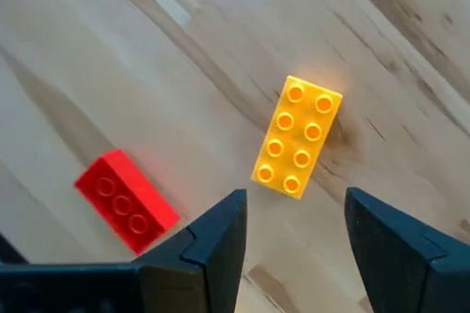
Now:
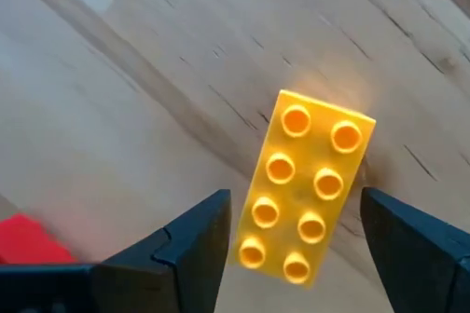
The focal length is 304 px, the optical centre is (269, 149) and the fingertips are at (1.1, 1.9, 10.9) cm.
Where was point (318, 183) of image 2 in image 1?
[307, 130]
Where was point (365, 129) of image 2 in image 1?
[335, 100]
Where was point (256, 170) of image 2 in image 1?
[271, 122]
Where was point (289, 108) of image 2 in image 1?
[292, 86]
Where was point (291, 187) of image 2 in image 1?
[291, 133]
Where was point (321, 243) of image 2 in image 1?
[307, 168]
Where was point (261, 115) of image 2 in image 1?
[275, 92]
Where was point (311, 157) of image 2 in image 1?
[303, 115]
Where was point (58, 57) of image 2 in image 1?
[154, 53]
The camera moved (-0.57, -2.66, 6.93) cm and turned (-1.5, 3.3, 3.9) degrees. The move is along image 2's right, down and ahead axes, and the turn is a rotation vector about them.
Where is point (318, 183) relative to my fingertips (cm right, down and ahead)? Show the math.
Match in image 1: (307, 130)
Lens distortion: small
Corrected for the turn = (307, 130) rotated by (1.5, -3.3, -3.9) degrees = (288, 120)
Parallax in y = 120 - 183 = -63 px
Pixels from centre = 120 - 149 = -29 px
Depth = (focal length * move down - pixels from centre * move ahead) / parallax = (304 * (-2.66) - (-29) * 6.93) / (-63) = (-808.64 - (-200.97)) / (-63) = -607.67 / (-63) = 9.6 cm
Right of the camera = (x - centre x) * depth / focal length = (318 - 269) * 9.6 / 304 = 1.5 cm
Down from the camera = (y - centre y) * depth / focal length = (183 - 149) * 9.6 / 304 = 1.1 cm
From the fingertips = (right, down, depth) - fingertips = (1.5, 1.1, 9.6) - (1.1, 1.9, 10.9) = (0.4, -0.8, -1.3) cm
If I closed now, would that point be between the fingertips? maybe
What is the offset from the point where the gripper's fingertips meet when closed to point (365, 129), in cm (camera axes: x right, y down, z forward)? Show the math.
Match in image 1: (335, 100)
Lens distortion: small
Corrected for the turn = (335, 100) rotated by (1.5, -3.3, -3.9) degrees = (313, 89)
Parallax in x = 313 - 365 = -52 px
Pixels from centre = 313 - 269 = 44 px
Depth = (focal length * move right - pixels from centre * move ahead) / parallax = (304 * (-0.57) - 44 * 6.93) / (-52) = (-173.28 - 304.92) / (-52) = -478.2 / (-52) = 9.2 cm
Right of the camera = (x - centre x) * depth / focal length = (365 - 269) * 9.2 / 304 = 2.9 cm
Down from the camera = (y - centre y) * depth / focal length = (129 - 149) * 9.2 / 304 = -0.6 cm
From the fingertips = (right, down, depth) - fingertips = (2.9, -0.6, 9.2) - (1.1, 1.9, 10.9) = (1.8, -2.5, -1.7) cm
If I closed now, would that point be between the fingertips? no
